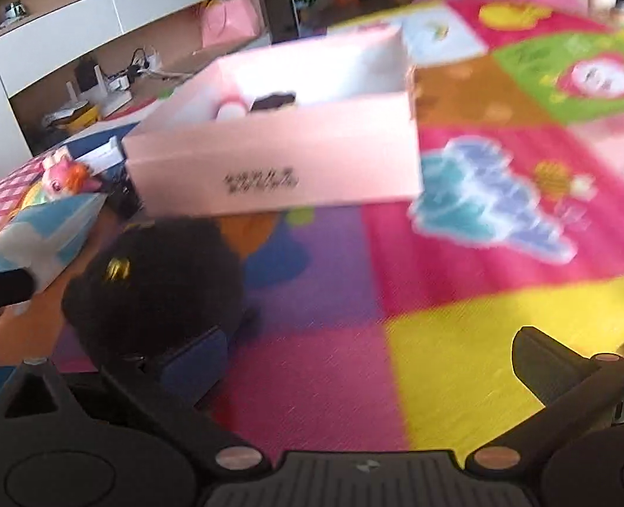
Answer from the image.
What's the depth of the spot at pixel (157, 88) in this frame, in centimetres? 170.6 centimetres
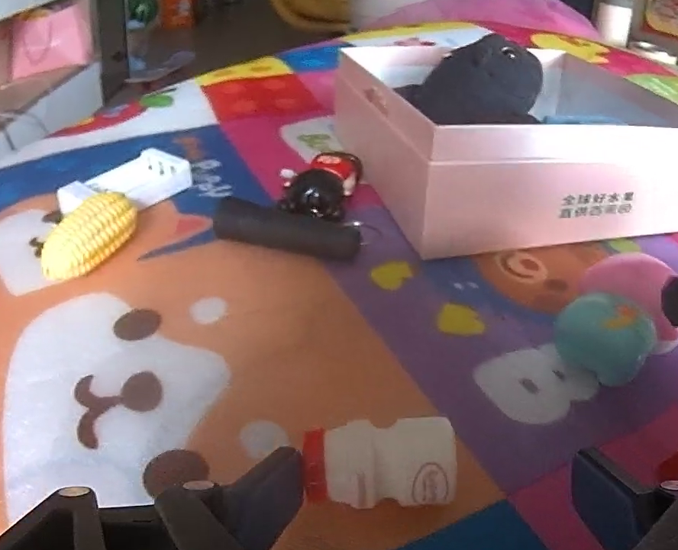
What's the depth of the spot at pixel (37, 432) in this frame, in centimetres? 18.5 centimetres
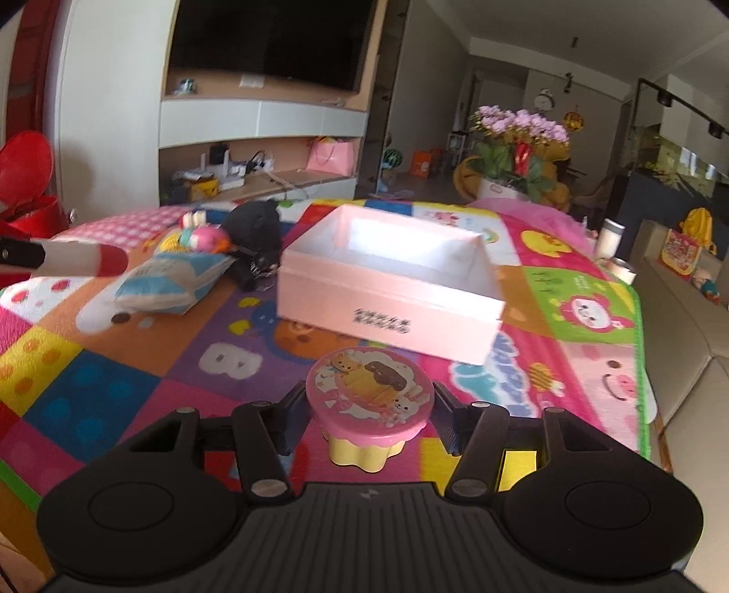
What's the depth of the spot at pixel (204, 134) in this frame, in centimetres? 120.1 centimetres
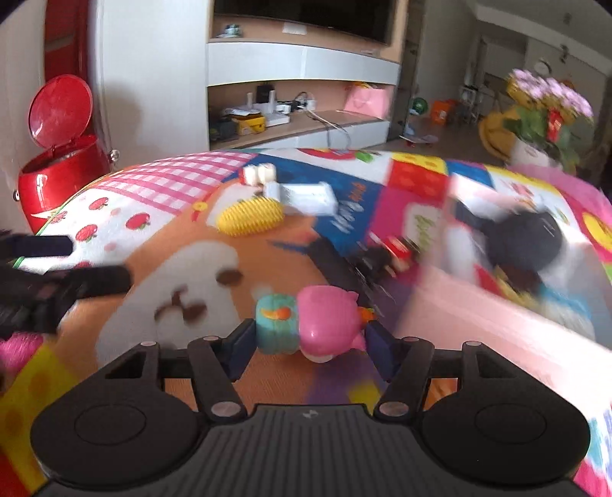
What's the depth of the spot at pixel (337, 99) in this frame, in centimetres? 193.8 centimetres
